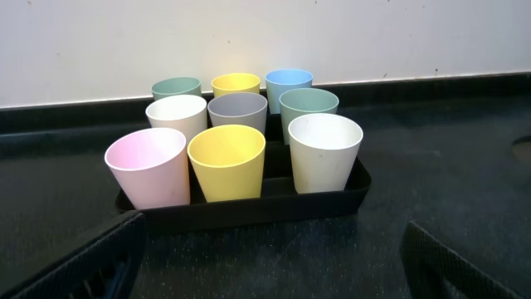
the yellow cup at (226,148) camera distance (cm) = 29.3
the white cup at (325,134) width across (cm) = 6.3
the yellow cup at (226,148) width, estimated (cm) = 6.5
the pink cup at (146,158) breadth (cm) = 6.5
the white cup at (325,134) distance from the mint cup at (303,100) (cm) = 8.6
